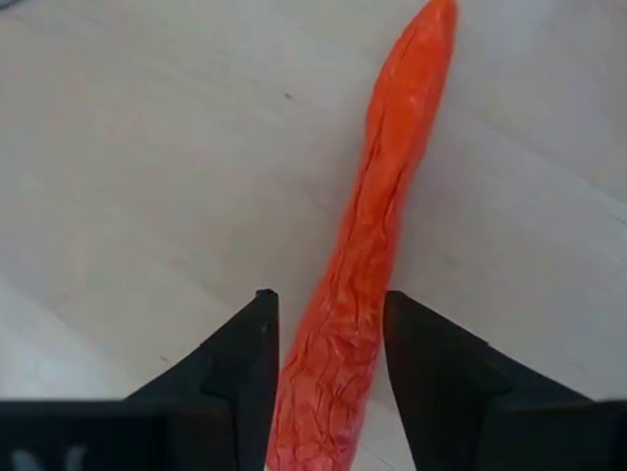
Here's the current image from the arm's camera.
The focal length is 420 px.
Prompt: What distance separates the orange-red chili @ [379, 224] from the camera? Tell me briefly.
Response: Around 11.4cm.

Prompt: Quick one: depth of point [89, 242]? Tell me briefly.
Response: 15.3cm from the camera.

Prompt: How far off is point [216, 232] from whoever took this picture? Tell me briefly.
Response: 14.1cm, roughly.

